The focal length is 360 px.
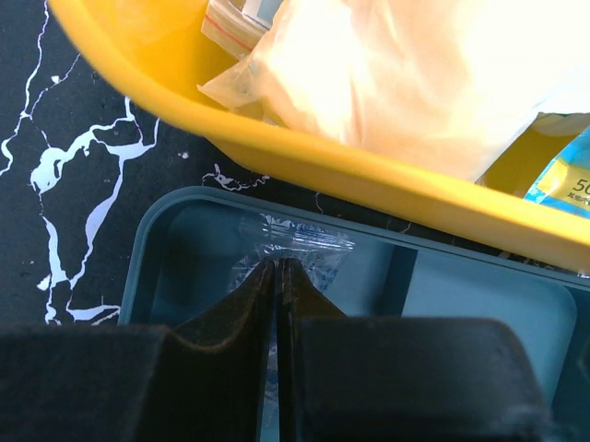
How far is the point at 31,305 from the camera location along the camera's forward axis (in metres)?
0.158

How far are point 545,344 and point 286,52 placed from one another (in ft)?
0.624

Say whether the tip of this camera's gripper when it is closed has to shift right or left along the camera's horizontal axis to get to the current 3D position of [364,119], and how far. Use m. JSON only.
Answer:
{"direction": "right", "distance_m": 0.026}

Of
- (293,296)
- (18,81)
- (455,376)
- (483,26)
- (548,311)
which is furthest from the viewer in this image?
(548,311)

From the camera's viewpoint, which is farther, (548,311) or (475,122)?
(548,311)

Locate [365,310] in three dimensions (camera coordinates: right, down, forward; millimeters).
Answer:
(33, 41, 170)

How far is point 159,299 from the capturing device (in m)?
0.162

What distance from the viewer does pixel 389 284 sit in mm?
167

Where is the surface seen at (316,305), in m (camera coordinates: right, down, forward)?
(0.005, 0.021, 0.093)

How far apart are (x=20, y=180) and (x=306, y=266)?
0.129m

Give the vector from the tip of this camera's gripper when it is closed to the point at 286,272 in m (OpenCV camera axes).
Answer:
(0.005, 0.000, -0.023)

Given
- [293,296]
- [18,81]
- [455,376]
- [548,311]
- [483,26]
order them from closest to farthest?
[455,376]
[483,26]
[293,296]
[18,81]
[548,311]

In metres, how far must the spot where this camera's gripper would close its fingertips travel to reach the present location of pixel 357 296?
0.045

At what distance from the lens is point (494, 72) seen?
0.078 metres

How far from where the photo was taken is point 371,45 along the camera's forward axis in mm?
85

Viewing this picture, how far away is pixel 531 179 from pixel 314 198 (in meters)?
0.085

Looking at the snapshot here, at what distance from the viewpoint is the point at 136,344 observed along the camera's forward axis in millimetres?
32

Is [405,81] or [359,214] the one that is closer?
[405,81]

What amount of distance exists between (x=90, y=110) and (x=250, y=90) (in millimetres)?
104

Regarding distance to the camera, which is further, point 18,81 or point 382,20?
point 18,81

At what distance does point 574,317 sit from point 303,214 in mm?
152

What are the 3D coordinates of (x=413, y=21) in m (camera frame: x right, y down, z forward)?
(0.026, -0.045, 0.079)

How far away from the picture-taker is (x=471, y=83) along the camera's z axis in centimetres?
8.0

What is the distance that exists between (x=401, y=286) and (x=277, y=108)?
102 millimetres

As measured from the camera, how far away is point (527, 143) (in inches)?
5.94

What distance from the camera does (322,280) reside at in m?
0.168

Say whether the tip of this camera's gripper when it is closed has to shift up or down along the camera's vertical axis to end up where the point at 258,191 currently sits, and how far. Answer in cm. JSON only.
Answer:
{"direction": "up", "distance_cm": 3.1}
